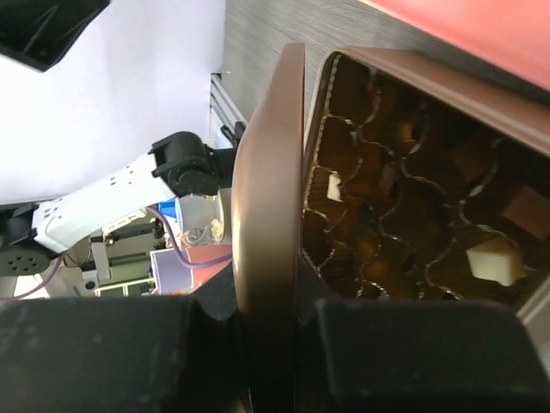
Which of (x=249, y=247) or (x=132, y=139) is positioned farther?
(x=132, y=139)

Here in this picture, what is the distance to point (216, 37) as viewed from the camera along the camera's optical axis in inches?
27.16

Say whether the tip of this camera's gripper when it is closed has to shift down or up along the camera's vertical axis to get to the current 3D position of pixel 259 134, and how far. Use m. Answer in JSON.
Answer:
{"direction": "up", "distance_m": 0.033}

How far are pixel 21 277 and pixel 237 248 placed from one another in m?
0.638

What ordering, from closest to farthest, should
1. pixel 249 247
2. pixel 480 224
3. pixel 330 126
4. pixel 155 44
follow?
pixel 249 247 < pixel 480 224 < pixel 330 126 < pixel 155 44

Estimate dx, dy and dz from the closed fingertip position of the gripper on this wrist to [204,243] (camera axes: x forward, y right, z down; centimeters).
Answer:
(63.3, -16.3, 6.8)

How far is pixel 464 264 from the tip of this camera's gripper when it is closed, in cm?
11.0

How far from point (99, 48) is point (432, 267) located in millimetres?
685

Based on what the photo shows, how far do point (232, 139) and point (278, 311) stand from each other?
550 millimetres

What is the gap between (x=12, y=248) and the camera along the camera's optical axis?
45.1 cm

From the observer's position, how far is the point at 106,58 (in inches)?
25.13

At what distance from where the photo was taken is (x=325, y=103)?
0.248m

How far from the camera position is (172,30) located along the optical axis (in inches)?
25.64

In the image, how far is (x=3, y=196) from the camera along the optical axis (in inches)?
28.50

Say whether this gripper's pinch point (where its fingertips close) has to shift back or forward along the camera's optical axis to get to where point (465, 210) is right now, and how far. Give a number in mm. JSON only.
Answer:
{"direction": "forward", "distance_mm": 30}

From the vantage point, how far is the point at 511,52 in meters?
0.167

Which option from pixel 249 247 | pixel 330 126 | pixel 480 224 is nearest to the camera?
pixel 249 247

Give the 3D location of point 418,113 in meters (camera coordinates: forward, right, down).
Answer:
(0.201, 0.086, -0.056)

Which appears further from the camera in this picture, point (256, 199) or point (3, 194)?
point (3, 194)

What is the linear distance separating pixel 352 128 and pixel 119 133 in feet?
2.073

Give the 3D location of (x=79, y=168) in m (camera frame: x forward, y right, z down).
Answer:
(0.749, -0.441, -0.085)

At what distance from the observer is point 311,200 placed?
0.296 m

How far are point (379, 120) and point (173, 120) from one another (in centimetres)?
62.6

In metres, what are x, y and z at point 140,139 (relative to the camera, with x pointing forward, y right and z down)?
(0.763, -0.309, -0.151)

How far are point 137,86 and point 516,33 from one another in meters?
0.684

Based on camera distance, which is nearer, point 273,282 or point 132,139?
point 273,282

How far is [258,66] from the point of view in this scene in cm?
49.1
